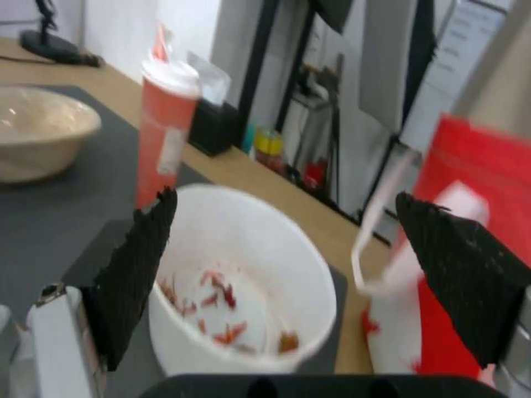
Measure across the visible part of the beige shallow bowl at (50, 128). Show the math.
Physical size ≈ 13.2 cm
Edges: (50, 92), (50, 175)
Size in the image = 175 - 92 = 83 px
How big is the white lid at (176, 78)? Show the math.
Physical size ≈ 7.4 cm
Edges: (142, 74), (199, 81)
Size in the image = √((199 - 142)² + (81 - 74)²) = 57 px
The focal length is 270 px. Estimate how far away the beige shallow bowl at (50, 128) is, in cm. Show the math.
Depth = focal length · physical size / size in the image = 270 · 13.2 / 83 = 42.9 cm
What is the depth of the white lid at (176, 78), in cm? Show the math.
Depth = focal length · physical size / size in the image = 270 · 7.4 / 57 = 35.1 cm
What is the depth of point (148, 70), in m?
0.352
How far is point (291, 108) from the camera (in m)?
1.774
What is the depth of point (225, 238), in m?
0.415
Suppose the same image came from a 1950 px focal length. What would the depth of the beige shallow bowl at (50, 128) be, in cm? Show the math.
Depth = focal length · physical size / size in the image = 1950 · 13.2 / 83 = 310.1 cm
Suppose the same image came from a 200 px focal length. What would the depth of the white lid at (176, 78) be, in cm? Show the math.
Depth = focal length · physical size / size in the image = 200 · 7.4 / 57 = 26.0 cm
